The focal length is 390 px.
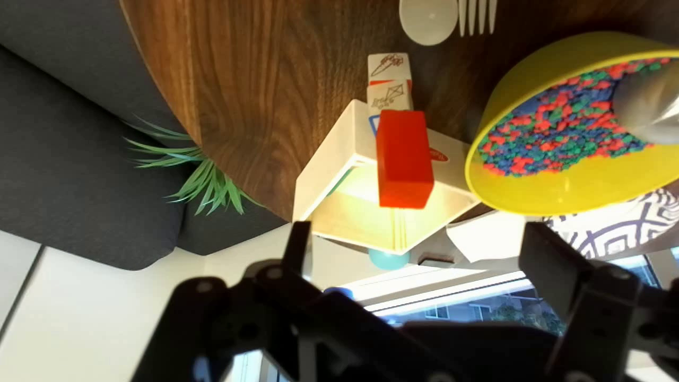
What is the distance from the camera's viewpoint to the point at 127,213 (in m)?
1.220

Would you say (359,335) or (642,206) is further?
(642,206)

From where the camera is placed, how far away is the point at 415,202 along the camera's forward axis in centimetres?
23.6

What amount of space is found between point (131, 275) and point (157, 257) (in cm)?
17.7

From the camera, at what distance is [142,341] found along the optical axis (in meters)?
1.417

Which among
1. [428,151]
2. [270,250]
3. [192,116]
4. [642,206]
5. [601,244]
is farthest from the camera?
[270,250]

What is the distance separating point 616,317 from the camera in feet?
0.291

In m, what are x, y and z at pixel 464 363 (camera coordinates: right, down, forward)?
(0.026, 0.036, 0.083)

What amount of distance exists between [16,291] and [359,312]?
1.523 metres

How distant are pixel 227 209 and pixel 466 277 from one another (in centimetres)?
81.5

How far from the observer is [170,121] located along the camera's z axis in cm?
120.9

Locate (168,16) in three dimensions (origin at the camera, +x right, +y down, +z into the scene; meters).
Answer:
(-0.119, -0.121, 0.267)

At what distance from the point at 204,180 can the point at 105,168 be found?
0.973 ft

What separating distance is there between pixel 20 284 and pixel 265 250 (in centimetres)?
77.1

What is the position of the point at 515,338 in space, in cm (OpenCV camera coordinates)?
(4.0, 3.4, 9.0)

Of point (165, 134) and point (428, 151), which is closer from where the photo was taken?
point (428, 151)

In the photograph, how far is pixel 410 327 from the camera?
0.307 feet

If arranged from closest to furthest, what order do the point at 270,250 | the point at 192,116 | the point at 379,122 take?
the point at 379,122, the point at 192,116, the point at 270,250

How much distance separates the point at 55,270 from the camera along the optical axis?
4.199 feet

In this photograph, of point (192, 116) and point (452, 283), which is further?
point (452, 283)

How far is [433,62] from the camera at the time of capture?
295 millimetres

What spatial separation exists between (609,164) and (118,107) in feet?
4.094

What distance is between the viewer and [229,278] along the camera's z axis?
5.211 feet
